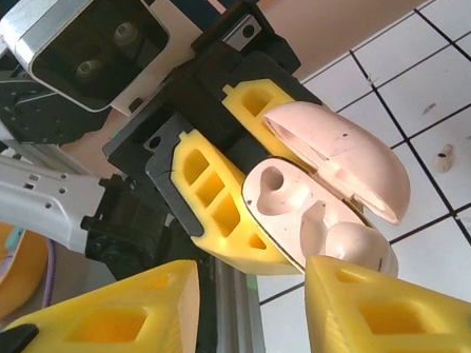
Does moving the lid to the image centre require decreasing its x-coordinate?
Answer:
Yes.
Should the camera swing right or left to carry the lid away from the centre of the view?
Answer:
Left.
